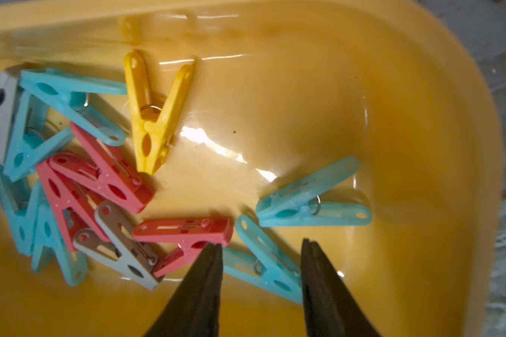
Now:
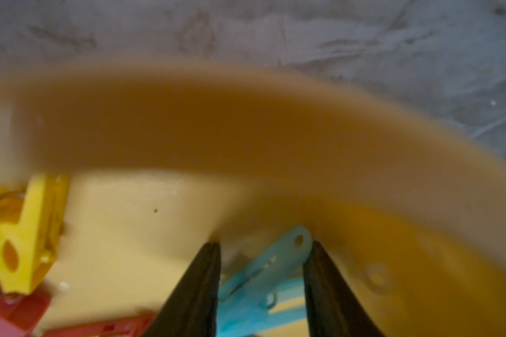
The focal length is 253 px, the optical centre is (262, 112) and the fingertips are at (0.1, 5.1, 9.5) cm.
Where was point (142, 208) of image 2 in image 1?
[226, 129]
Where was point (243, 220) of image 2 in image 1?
[298, 142]
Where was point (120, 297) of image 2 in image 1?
[200, 199]
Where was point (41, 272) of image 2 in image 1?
[158, 163]
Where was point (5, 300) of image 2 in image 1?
[133, 181]
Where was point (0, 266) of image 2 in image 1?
[139, 151]
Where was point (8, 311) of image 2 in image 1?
[134, 188]
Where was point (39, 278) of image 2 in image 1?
[157, 167]
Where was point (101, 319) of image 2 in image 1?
[185, 216]
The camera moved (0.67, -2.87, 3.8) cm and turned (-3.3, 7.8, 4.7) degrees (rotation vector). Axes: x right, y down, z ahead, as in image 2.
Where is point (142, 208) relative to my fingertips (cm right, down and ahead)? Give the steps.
Same point in image 1: (226, 129)
Lens distortion: small
Without the rotation = (226, 129) rotated by (3.3, -7.8, -4.7) degrees = (191, 119)
Parallax in y = 119 - 208 = -89 px
Pixels from centre = 119 - 112 = 7 px
Depth = (focal length · move down - pixels from centre · move ahead) / parallax = (253 · (-2.87) - 7 · 3.8) / (-89) = (-726.11 - 26.6) / (-89) = -752.71 / (-89) = 8.5 cm
Right of the camera ≈ -4.0 cm
Down from the camera ≈ 3.0 cm
From the fingertips = (right, down, depth) - fingertips = (-4.0, 3.0, 8.5) - (0.1, 5.1, 9.5) = (-4.1, -2.1, -1.0) cm
Between the fingers? no
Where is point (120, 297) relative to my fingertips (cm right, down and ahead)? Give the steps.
Same point in image 1: (200, 199)
Lens distortion: small
Without the rotation = (200, 199) rotated by (3.3, -7.8, -4.7) degrees = (171, 193)
Parallax in y = 193 - 297 = -104 px
Pixels from centre = 193 - 112 = 81 px
Depth = (focal length · move down - pixels from centre · move ahead) / parallax = (253 · (-2.87) - 81 · 3.8) / (-104) = (-726.11 - 307.8) / (-104) = -1033.91 / (-104) = 9.9 cm
Right of the camera ≈ -5.6 cm
Down from the camera ≈ 6.8 cm
From the fingertips = (right, down, depth) - fingertips = (-5.6, 6.8, 9.9) - (0.1, 5.1, 9.5) = (-5.7, 1.7, 0.4) cm
Between the fingers? no
